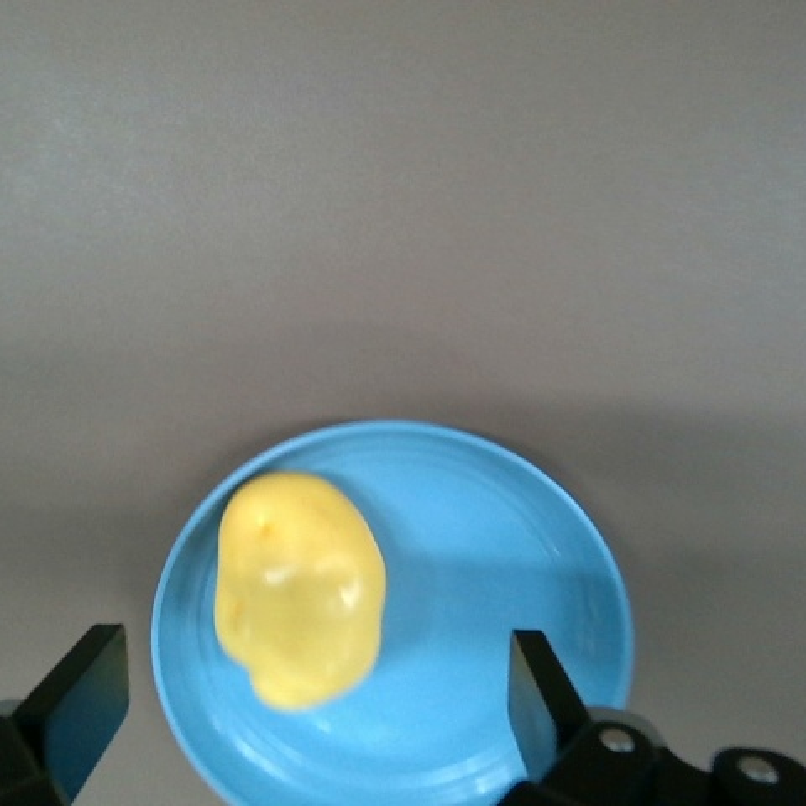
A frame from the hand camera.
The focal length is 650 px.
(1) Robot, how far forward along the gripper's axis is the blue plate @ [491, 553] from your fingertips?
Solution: In the gripper's forward direction, the gap from the tips to the blue plate @ [491, 553] measures 11.3 cm.
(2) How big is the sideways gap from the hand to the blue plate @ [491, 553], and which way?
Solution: I need to move sideways to line up with the blue plate @ [491, 553], and the move is 6.5 cm right.
